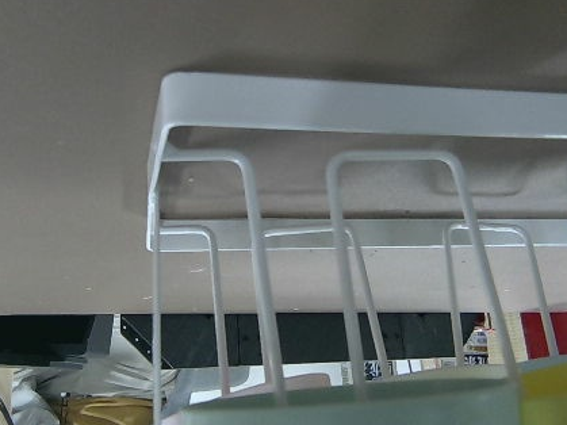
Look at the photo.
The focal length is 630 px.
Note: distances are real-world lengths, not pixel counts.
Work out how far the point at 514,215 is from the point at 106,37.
233 millimetres
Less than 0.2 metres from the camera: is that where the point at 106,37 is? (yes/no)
Yes
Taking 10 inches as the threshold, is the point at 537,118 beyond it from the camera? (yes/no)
No
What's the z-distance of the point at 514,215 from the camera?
311 millimetres
